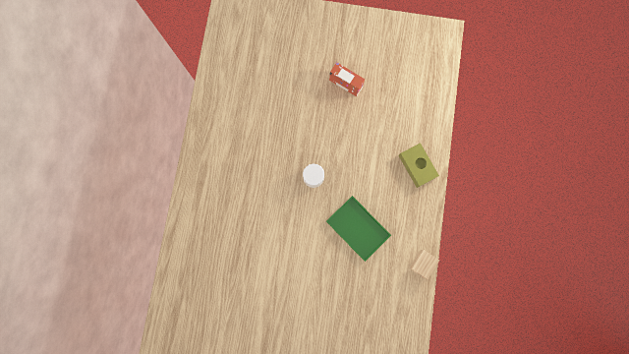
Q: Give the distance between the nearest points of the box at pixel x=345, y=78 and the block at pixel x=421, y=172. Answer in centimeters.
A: 15
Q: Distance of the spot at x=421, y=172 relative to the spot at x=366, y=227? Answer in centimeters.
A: 15
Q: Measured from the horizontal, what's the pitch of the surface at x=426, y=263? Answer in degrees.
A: 0
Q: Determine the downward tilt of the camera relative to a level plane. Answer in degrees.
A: 81
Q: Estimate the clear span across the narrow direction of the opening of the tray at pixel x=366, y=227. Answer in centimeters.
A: 7
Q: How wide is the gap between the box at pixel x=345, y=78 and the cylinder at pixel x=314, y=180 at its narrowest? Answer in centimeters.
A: 17
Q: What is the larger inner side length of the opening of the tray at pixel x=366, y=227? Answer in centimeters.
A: 10
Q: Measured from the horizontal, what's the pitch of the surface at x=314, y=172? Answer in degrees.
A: 0
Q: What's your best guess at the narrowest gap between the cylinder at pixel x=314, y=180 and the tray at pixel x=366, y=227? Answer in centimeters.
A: 6
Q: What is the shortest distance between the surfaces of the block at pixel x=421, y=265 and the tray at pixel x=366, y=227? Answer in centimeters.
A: 6
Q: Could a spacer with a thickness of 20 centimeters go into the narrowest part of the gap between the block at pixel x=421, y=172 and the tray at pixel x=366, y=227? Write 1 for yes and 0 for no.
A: 0
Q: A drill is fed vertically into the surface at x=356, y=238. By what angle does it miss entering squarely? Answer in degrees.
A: 0
